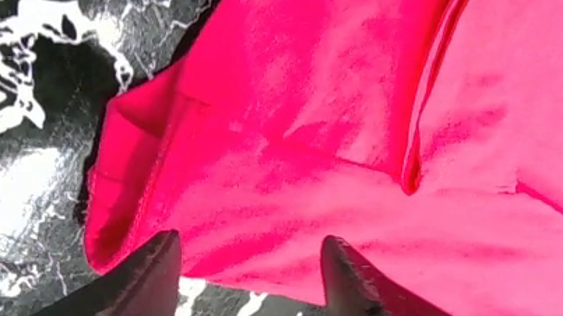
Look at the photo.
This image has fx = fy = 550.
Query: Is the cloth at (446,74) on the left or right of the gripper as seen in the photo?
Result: Right.
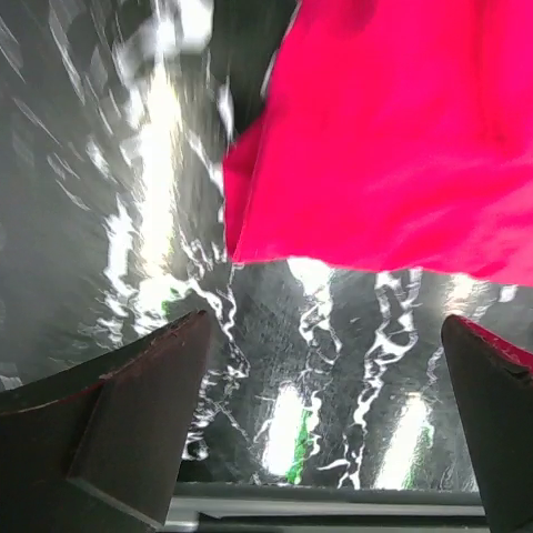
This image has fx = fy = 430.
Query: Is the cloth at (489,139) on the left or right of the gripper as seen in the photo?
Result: Right.
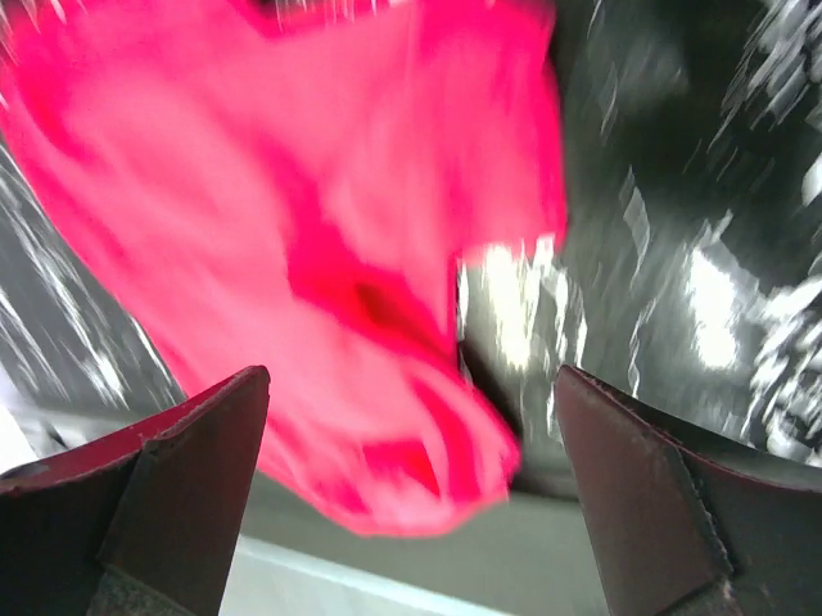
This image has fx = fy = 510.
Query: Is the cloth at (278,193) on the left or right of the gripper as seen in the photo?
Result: Left.
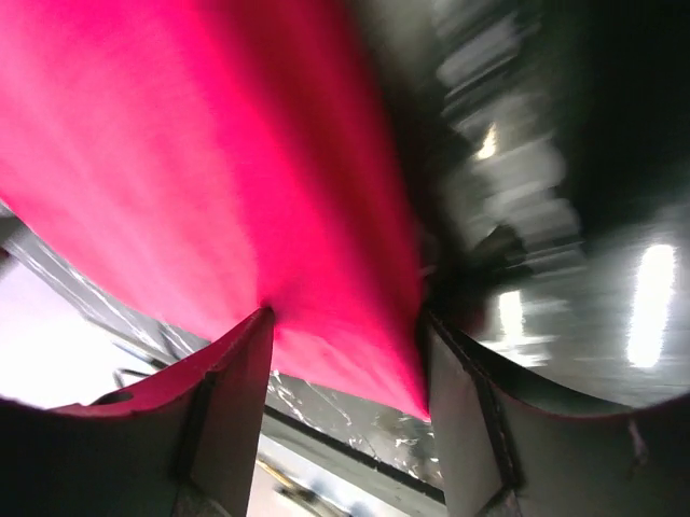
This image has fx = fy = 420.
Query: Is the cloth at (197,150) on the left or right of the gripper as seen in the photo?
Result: Left.
